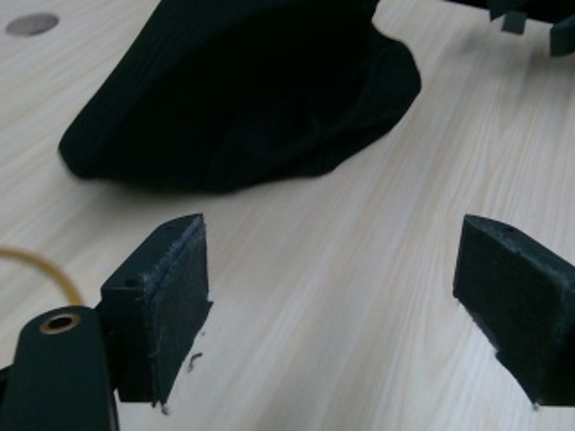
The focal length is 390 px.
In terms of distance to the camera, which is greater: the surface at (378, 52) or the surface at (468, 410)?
The surface at (378, 52).
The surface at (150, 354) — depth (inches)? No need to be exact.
~3in.
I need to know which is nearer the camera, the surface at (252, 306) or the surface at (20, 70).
The surface at (252, 306).
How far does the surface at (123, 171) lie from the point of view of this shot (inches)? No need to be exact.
~9in.
